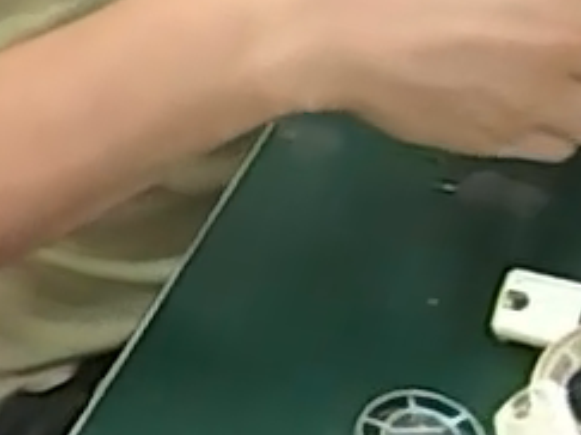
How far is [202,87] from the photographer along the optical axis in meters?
0.423

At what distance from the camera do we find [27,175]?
0.420m

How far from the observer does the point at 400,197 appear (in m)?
0.545

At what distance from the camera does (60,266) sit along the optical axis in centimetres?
60.4

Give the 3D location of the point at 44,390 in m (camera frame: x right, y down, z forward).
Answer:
(-0.108, 0.076, 0.613)

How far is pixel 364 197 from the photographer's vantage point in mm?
550

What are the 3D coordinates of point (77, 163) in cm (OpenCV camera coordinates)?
(-6.4, -1.6, 42.3)

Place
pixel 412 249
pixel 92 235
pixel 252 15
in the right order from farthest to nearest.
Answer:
1. pixel 92 235
2. pixel 412 249
3. pixel 252 15

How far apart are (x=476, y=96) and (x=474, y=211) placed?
99mm

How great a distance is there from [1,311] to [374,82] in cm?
23.0

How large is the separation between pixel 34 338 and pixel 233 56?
0.735 ft

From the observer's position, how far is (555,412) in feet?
1.413

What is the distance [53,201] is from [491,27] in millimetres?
142

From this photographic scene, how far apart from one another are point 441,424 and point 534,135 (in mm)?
95

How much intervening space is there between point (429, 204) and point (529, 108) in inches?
4.10

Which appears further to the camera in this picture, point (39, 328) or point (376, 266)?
point (39, 328)

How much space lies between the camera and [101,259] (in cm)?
60.2

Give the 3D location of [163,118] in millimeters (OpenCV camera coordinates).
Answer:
(-38, -30, 426)

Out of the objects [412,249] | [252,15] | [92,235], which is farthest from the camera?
[92,235]

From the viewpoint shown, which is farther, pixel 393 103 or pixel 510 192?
pixel 510 192

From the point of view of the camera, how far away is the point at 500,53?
1.389ft

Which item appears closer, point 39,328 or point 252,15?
point 252,15

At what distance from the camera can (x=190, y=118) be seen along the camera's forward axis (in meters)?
0.428
